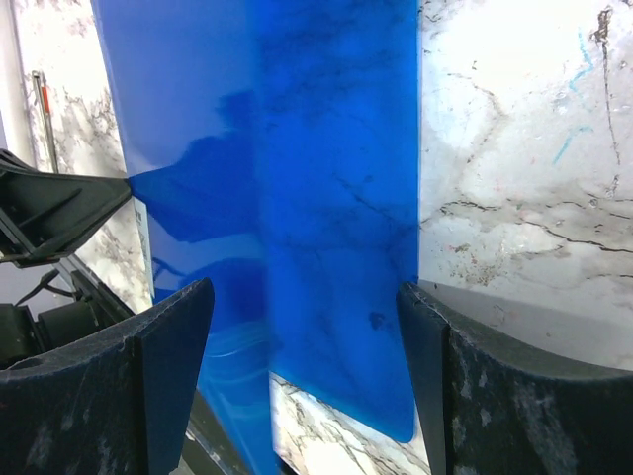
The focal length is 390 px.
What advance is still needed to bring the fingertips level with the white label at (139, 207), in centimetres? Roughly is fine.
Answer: ~15 cm
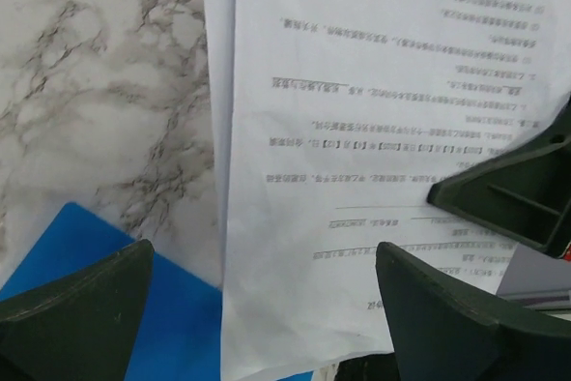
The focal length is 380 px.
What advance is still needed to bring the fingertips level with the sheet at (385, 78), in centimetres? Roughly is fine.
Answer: ~9 cm
